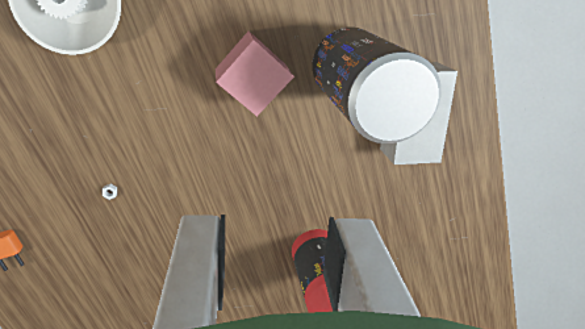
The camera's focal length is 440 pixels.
Give the end-effector-frame move to the charger, all three parts.
a. right: 25.8 centimeters, then down: 19.3 centimeters, then forward: 27.3 centimeters b. left: 25.8 centimeters, then up: 19.3 centimeters, then forward: 27.3 centimeters c. right: 25.8 centimeters, then up: 19.3 centimeters, then forward: 27.3 centimeters d. left: 25.8 centimeters, then down: 19.3 centimeters, then forward: 27.3 centimeters
d.
Give the end-effector-frame move to the bowl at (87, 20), all three parts.
a. left: 14.4 centimeters, then down: 3.0 centimeters, then forward: 28.8 centimeters b. left: 14.4 centimeters, then up: 3.0 centimeters, then forward: 28.8 centimeters c. right: 14.4 centimeters, then up: 3.0 centimeters, then forward: 28.8 centimeters d. right: 14.4 centimeters, then down: 3.0 centimeters, then forward: 28.8 centimeters
b.
Give the end-effector-frame move to the spot at (393, 79), all three parts.
a. right: 9.2 centimeters, then up: 0.2 centimeters, then forward: 18.9 centimeters b. left: 9.2 centimeters, then up: 0.2 centimeters, then forward: 18.9 centimeters
a.
Is the can to your left, gripper-wise?
a. No b. Yes
a.
Which is nearer the fingertip pads, the block at (253, 74) or the nut?
a. the block b. the nut
a.
